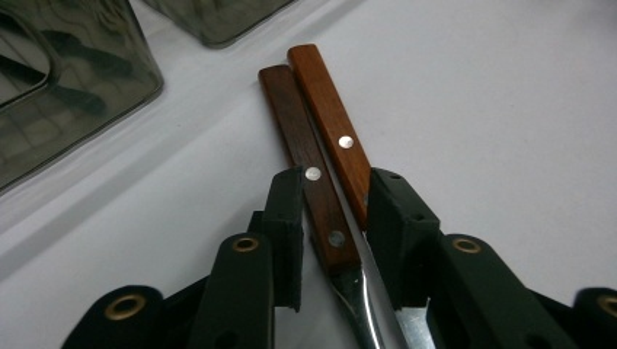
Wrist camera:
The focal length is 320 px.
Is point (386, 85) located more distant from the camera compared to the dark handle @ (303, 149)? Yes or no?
Yes.
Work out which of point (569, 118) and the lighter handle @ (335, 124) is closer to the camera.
The lighter handle @ (335, 124).
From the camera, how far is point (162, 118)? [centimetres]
14.3 centimetres.
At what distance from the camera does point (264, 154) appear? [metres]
0.136 metres.
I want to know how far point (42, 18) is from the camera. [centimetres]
9.7 centimetres.
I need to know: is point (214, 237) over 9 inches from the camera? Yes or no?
No.
